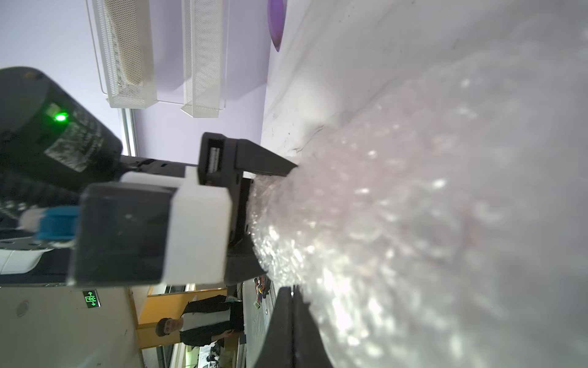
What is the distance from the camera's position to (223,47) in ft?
1.832

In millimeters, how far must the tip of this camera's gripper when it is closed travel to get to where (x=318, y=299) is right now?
12

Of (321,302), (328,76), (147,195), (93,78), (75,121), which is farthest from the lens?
(93,78)

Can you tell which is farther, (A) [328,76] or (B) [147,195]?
(A) [328,76]

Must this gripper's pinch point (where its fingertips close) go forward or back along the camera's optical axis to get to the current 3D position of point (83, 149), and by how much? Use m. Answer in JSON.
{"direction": "forward", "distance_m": 0.027}

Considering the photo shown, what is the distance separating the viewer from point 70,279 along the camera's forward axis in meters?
0.063

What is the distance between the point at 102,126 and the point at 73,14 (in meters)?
0.633

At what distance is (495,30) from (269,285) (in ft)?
1.615

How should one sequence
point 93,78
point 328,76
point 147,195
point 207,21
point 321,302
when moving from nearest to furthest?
1. point 147,195
2. point 321,302
3. point 328,76
4. point 207,21
5. point 93,78

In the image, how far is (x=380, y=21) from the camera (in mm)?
153

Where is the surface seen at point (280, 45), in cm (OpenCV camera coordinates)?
(-2.3, -29.0, 47.6)

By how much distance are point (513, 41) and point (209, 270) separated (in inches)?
5.60

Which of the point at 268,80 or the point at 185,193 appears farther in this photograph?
the point at 268,80

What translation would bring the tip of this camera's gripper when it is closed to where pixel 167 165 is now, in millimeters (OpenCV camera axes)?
(-102, -62, 74)

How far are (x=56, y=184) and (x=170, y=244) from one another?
0.099 metres

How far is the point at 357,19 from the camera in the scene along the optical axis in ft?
0.597

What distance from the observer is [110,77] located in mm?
445

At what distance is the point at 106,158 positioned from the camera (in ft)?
0.458

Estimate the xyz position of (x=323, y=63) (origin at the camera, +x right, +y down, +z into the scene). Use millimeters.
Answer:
(40, -131, 246)

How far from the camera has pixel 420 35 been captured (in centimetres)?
12.1

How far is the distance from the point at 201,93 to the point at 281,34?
0.786 feet

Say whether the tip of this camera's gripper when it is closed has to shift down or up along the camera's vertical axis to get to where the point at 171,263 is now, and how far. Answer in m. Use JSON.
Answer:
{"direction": "up", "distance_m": 0.024}

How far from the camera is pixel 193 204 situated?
0.241 ft

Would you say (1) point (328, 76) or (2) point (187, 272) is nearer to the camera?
(2) point (187, 272)

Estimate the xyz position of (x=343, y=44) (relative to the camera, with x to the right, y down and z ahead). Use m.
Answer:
(0.052, -0.125, 0.203)

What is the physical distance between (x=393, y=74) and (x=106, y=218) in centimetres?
16.6

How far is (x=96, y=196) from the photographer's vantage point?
0.209 ft
